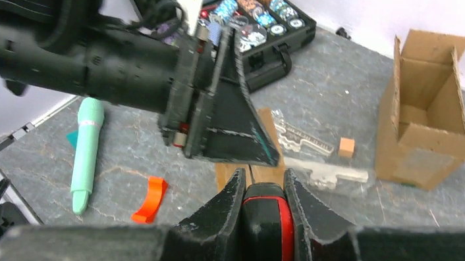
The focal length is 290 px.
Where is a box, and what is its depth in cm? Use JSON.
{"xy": [425, 142], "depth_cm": 36.6}
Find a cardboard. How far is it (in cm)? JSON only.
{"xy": [264, 173], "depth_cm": 32.0}
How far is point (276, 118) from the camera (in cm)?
56.7
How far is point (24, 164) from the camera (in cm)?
53.5
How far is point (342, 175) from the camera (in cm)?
48.5
